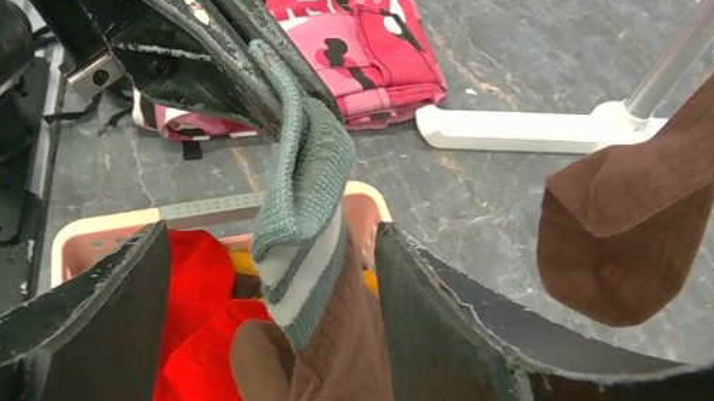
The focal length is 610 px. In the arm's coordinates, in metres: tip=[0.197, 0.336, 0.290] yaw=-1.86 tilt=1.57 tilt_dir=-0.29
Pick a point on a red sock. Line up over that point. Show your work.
Red sock: at (207, 391)
Spot straight below the gripper: (272, 233)
Offset right in the picture ≈ -0.018 m
Offset up in the picture ≈ 0.022 m (measured parallel to the ground, though from here the point appears below the landing spot)
Picture right, in the arm's axes = (cos(yaw), sin(yaw)) = (cos(-1.86), sin(-1.86)) = (-0.285, -0.958)
Picture up, in the arm's axes = (-sin(yaw), cos(yaw)) = (0.958, -0.285)
Move = offset right × picture right + offset up × picture up = -0.018 × (-0.285, -0.958) + 0.022 × (0.958, -0.285) = (0.026, 0.011) m
Goal = tip + move = (0.197, 0.336) + (0.026, 0.011) = (0.223, 0.347) m
Length of the move = √(0.026² + 0.011²) = 0.028 m
Already lined up (within 0.02 m)? 0.028 ≥ 0.02, so no
